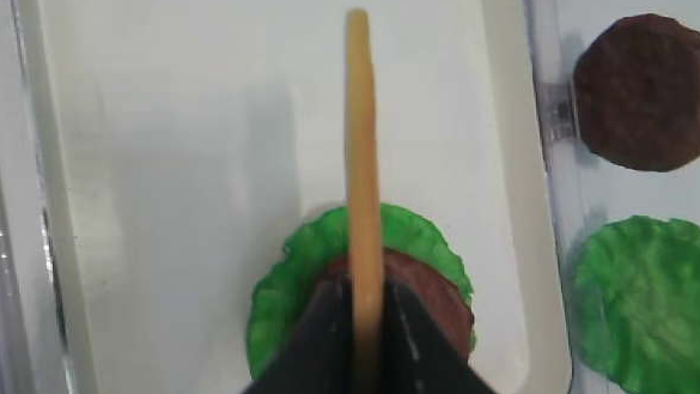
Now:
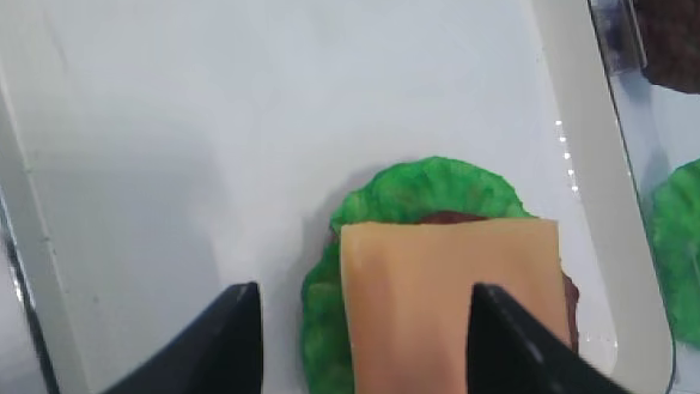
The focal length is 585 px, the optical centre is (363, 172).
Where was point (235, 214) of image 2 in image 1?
[215, 230]
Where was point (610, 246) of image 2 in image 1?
[532, 284]
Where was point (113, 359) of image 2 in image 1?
[112, 326]
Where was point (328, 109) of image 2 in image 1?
[300, 154]
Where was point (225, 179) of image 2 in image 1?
[211, 202]
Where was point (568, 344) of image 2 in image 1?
[458, 360]
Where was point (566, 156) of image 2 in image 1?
[504, 206]
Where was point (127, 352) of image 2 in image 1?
[123, 322]
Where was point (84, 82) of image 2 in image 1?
[115, 124]
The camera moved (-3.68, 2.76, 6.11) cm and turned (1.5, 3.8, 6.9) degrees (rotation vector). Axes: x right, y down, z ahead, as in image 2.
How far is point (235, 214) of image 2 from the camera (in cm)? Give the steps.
Same point in image 1: (215, 230)
Lens distortion: small
Corrected for the turn = (215, 230) rotated by (-1.5, -3.8, -6.9) degrees = (182, 267)
Disparity in x = 182 − 235 = -53 px
Pixels from centre = 182 − 363 = -181 px
Depth = (focal length × move right − pixels from centre × move ahead) ÷ disparity = (585 × (-3.68) − (-181) × 6.11) ÷ (-53) = (-2152.8 − (-1105.91)) ÷ (-53) = -1046.89 ÷ (-53) = 19.8 cm
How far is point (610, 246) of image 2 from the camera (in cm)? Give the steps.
Same point in image 1: (532, 284)
Lens distortion: small
Corrected for the turn = (532, 284) rotated by (-1.5, -3.8, -6.9) degrees = (504, 279)
Disparity in x = 504 − 610 = -106 px
Pixels from centre = 504 − 363 = 141 px
Depth = (focal length × move right − pixels from centre × move ahead) ÷ disparity = (585 × (-3.68) − 141 × 6.11) ÷ (-106) = (-2152.8 − 861.51) ÷ (-106) = -3014.31 ÷ (-106) = 28.4 cm
